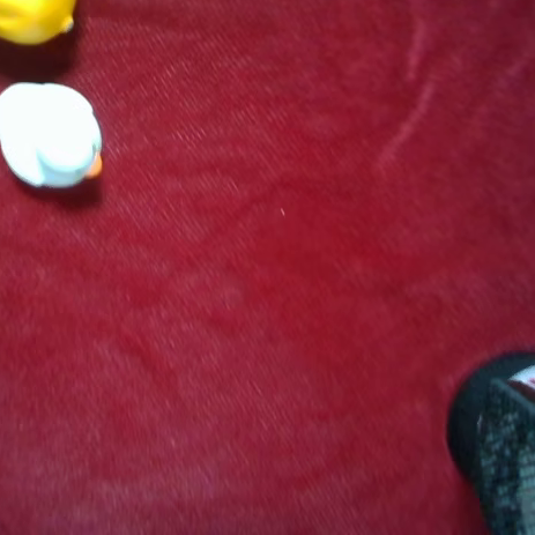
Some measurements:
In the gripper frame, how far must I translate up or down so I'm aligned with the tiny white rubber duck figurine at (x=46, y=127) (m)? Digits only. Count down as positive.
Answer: -0.012
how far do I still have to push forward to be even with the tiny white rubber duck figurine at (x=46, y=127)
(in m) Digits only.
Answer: 0.203
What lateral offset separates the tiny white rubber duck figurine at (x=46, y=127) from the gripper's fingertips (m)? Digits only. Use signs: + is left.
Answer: 0.063
